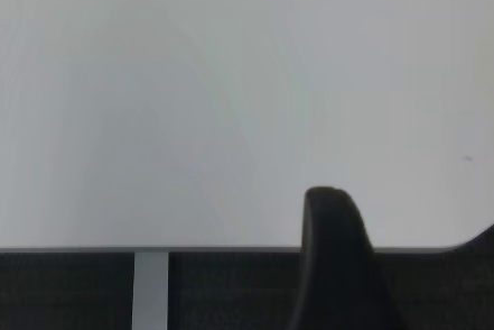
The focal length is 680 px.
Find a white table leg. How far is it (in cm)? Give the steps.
Pixel: (145, 305)
Edges: (134, 297), (167, 297)
Span in the image = 167 - 134 = 33 px
True span ≈ 6.2 cm
Distance = focal length * true span / span in the image = 680 * 6.2 / 33 = 127.8 cm
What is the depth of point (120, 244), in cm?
48.5
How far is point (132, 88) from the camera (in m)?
0.535
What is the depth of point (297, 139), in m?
0.510
